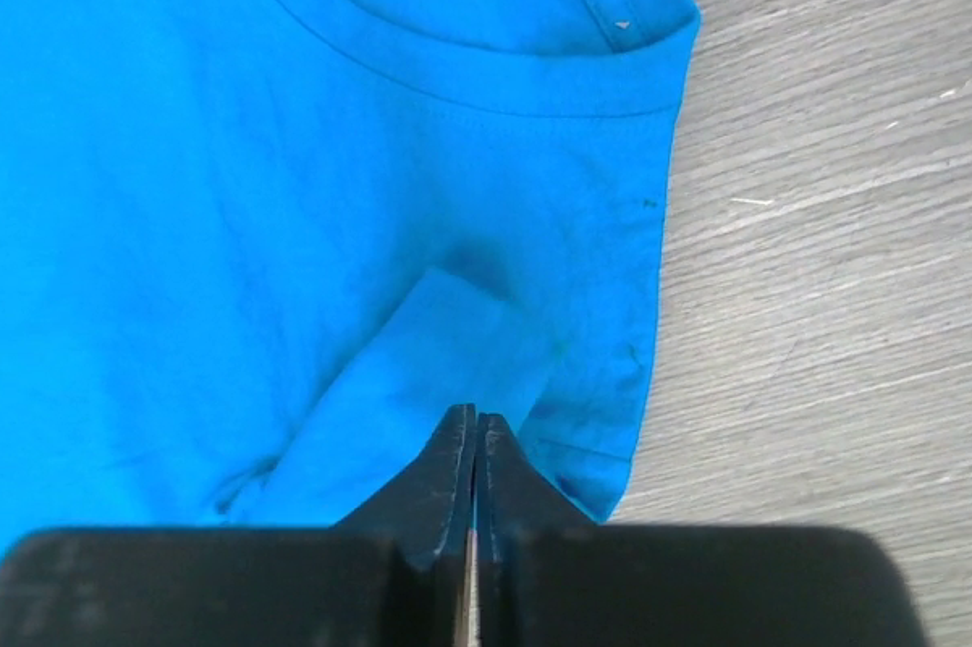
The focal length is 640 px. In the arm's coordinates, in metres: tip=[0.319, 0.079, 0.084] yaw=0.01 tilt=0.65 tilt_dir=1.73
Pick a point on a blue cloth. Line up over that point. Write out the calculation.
Blue cloth: pixel (283, 202)
Going straight down, the gripper lands at: (497, 368)
Gap right in the image ≈ -0.070 m
Gap up in the image ≈ 0.051 m
Image right, in the arm's axes = (cos(yaw), sin(yaw)) = (cos(0.01), sin(0.01)) = (1.000, 0.010)
Image up, in the arm's axes = (-sin(yaw), cos(yaw)) = (-0.010, 1.000)
Move = gap right × image right + gap up × image up = -0.070 × (1.000, 0.010) + 0.051 × (-0.010, 1.000) = (-0.071, 0.050) m
Target = tip + move = (0.319, 0.079) + (-0.071, 0.050) = (0.248, 0.129) m
Length of the move = √((-0.071)² + 0.050²) = 0.087 m
Already lined up (within 0.02 m)? 0.087 ≥ 0.02, so no
